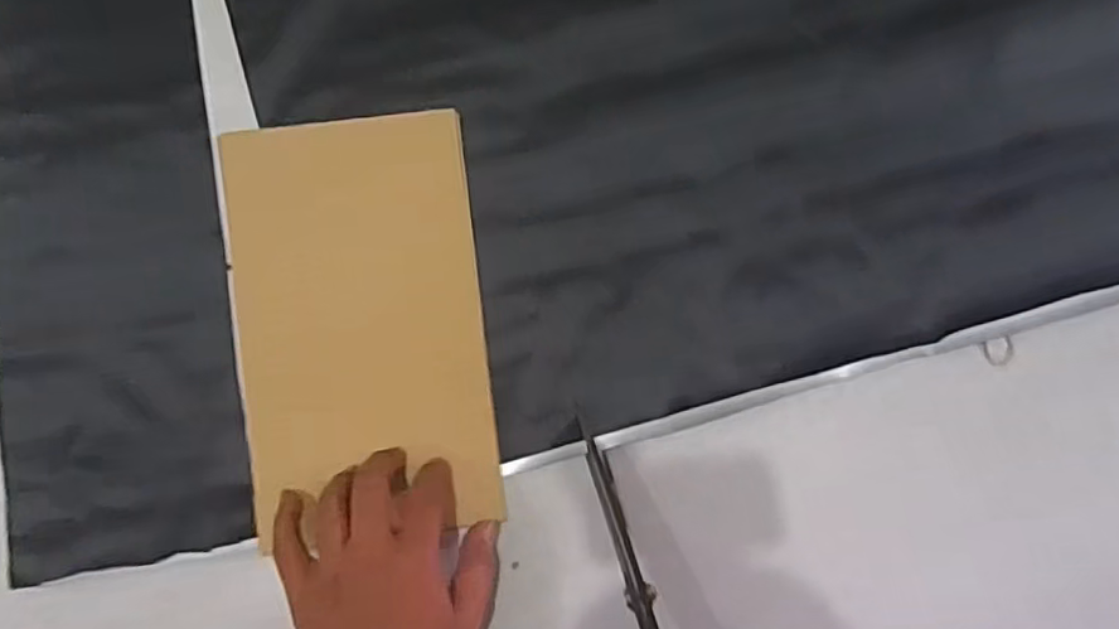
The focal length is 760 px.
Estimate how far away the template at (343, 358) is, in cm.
48.5
